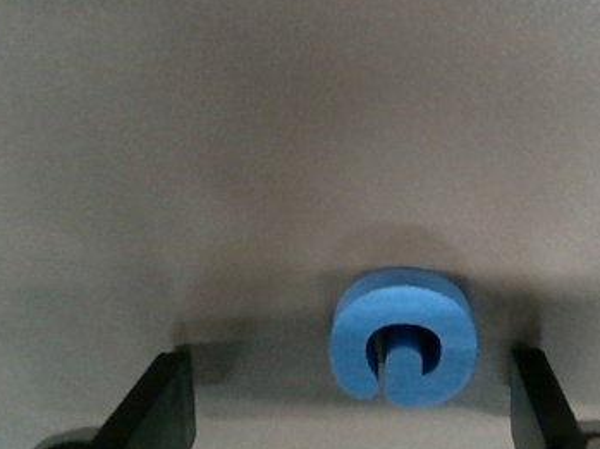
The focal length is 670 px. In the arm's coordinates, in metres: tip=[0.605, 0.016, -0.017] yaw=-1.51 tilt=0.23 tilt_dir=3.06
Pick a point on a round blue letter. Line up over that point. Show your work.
Round blue letter: at (404, 338)
Going straight down, the gripper lands at: (351, 370)
Gap right in the picture ~ 0.013 m
Gap up in the picture ~ 0.023 m
Picture right, in the arm's axes = (cos(yaw), sin(yaw)) = (cos(-1.51), sin(-1.51)) = (0.061, -0.998)
Picture up, in the arm's axes = (-sin(yaw), cos(yaw)) = (0.998, 0.061)
Move = gap right * picture right + gap up * picture up = 0.013 * (0.061, -0.998) + 0.023 * (0.998, 0.061) = (0.024, -0.012) m
New position = tip + move = (0.605, 0.016) + (0.024, -0.012) = (0.629, 0.004) m
Distance to move = sqrt(0.024**2 + (-0.012)**2) = 0.027 m
Lined up before the move (within 0.02 m)? 0.027 >= 0.02, so no
